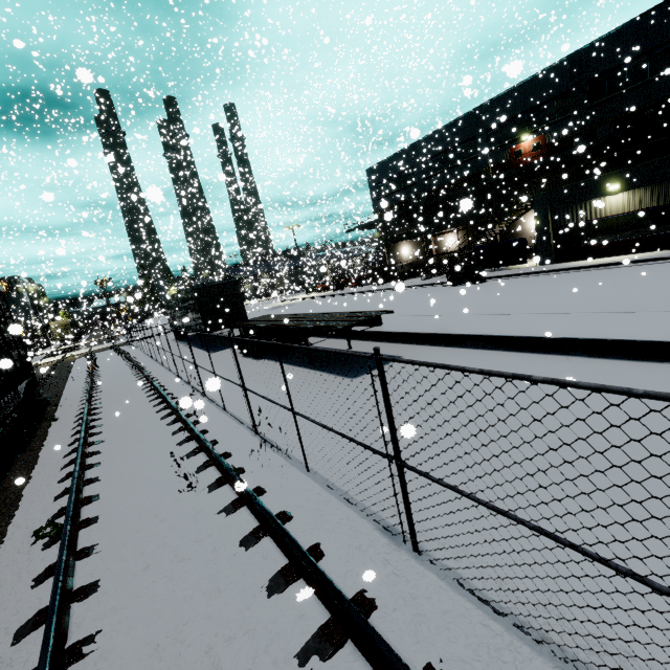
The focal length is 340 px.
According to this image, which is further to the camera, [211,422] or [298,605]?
[211,422]

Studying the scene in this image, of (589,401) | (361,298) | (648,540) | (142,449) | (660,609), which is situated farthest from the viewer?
(361,298)

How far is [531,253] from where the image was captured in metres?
32.1

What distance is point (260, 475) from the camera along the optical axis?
511 cm

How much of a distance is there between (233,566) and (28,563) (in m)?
3.03

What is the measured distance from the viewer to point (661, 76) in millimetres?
22594

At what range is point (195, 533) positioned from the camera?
4.20m

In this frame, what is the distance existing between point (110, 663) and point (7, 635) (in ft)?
4.85

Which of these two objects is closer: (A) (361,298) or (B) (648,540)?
(B) (648,540)

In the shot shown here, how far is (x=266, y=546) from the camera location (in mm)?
3703

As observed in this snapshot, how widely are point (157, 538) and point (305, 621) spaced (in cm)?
245

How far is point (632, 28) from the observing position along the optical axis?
23.0 meters

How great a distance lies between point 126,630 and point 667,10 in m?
38.0

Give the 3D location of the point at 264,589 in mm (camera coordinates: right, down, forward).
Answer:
(-676, 2440, 3207)

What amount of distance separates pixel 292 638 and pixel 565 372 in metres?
7.40

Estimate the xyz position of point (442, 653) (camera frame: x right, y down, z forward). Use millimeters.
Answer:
(766, 2275, 2391)

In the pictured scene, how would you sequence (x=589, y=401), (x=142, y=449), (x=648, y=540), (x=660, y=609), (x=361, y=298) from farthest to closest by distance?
(x=361, y=298) → (x=142, y=449) → (x=589, y=401) → (x=648, y=540) → (x=660, y=609)

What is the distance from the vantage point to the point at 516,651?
2.33 m

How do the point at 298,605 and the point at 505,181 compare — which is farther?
the point at 505,181

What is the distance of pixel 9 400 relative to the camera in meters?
10.2

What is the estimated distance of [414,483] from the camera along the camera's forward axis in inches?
173

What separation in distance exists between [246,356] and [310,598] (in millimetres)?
14466

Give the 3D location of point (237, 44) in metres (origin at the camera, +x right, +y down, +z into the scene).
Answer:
(-3.99, -11.84, 13.66)
